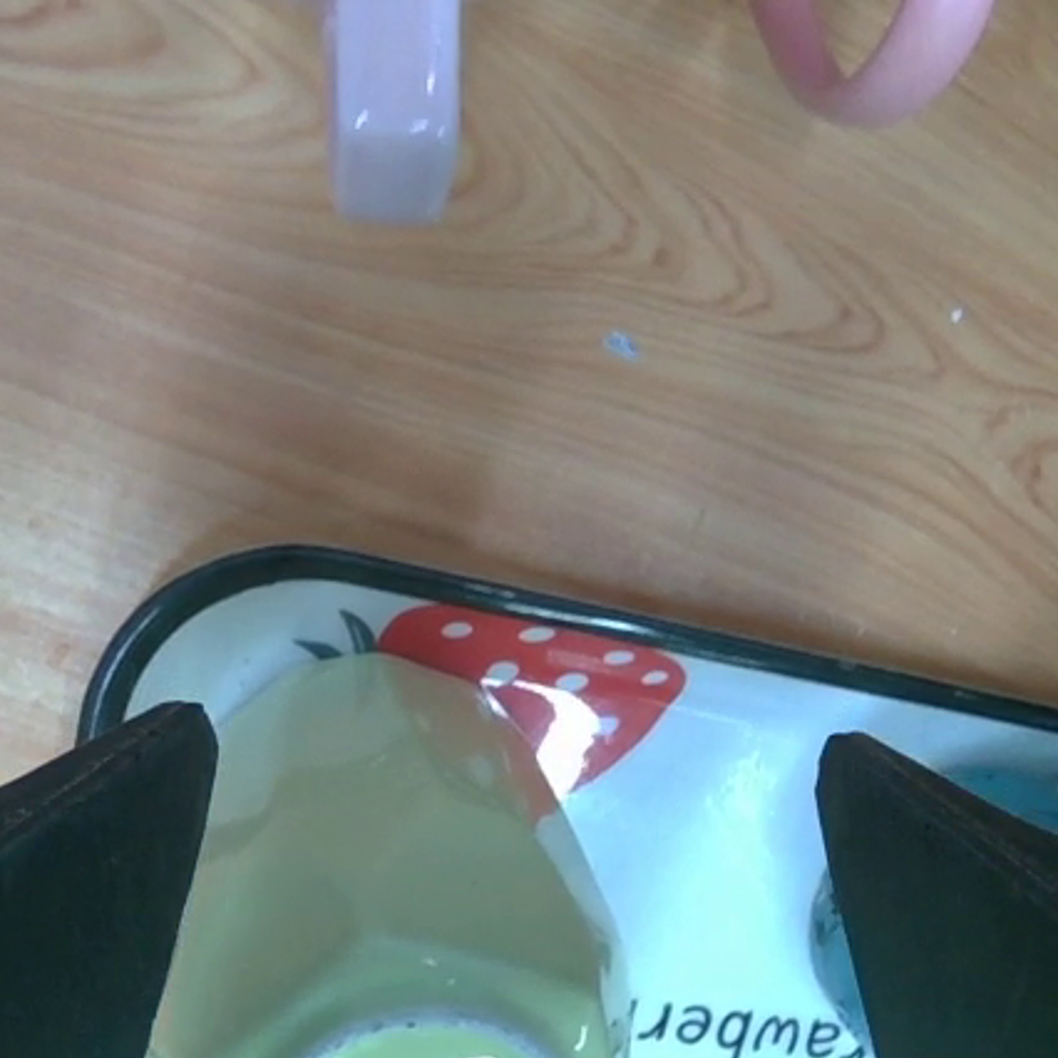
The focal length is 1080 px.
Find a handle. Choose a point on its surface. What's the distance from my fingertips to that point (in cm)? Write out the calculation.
Where the fingertips would meet: pixel (505, 741), depth ≈ 14.9 cm
Handle: pixel (386, 88), depth ≈ 12.9 cm
Ahead = object depth − fingertip depth = 12.9 − 14.9 = -2.0 cm
Right of the fingertips ≈ -1.4 cm
Down from the fingertips ≈ -8.1 cm
Straight-line distance = √(ahead² + right² + down²) = √((-2.0)² + (-1.4)² + (-8.1)²) = 8.5 cm
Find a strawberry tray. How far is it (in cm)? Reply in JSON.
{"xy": [686, 783], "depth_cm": 26.3}
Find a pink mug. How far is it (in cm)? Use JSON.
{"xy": [897, 80], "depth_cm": 15.7}
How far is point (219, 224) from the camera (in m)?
0.22
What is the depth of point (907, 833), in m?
0.11
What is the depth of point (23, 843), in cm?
9.5
